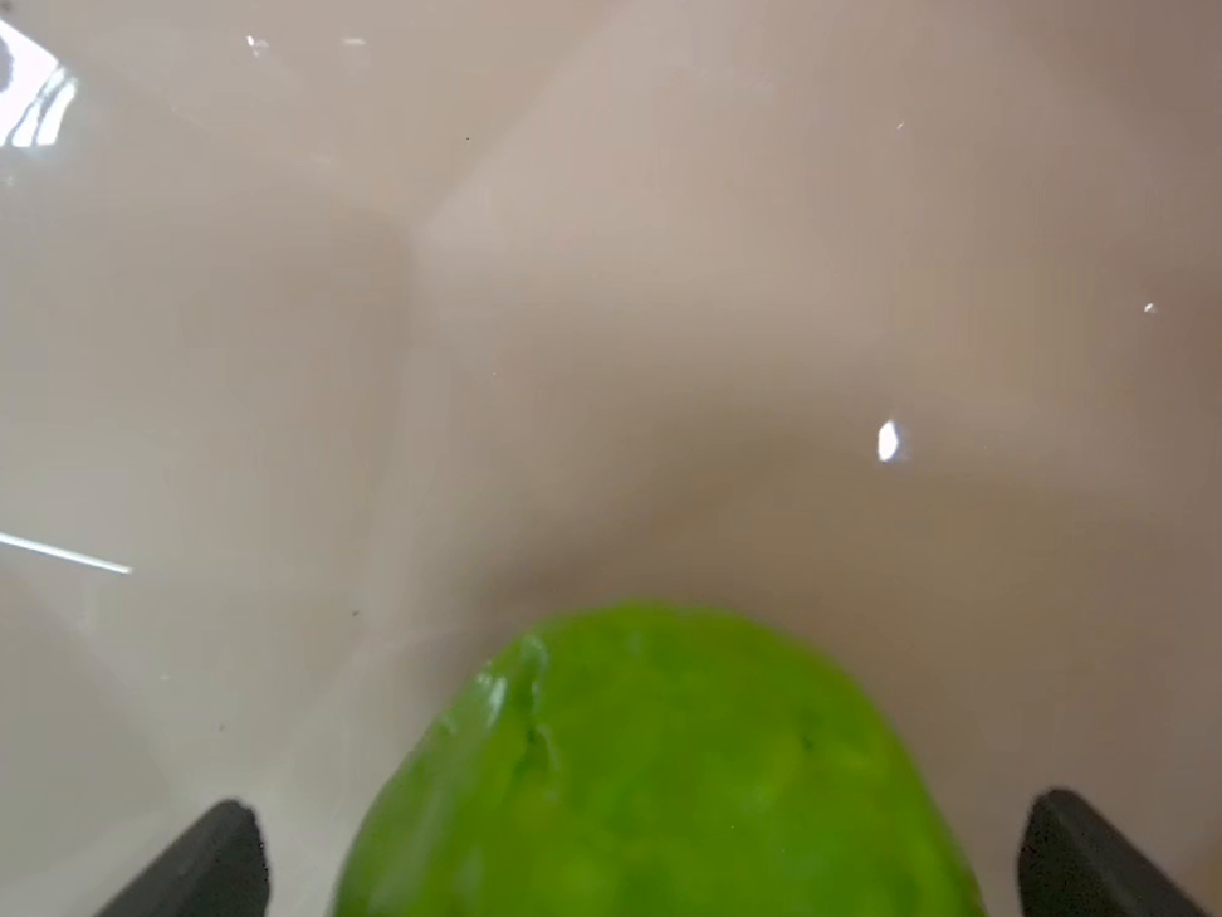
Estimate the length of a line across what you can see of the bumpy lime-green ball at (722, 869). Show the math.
True span ≈ 6.0 cm
Edges: (345, 869), (968, 869)
Apparent span = 968 − 345 = 623 px
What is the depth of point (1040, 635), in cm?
10.7
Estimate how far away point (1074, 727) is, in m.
0.108
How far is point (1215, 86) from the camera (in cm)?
7.9
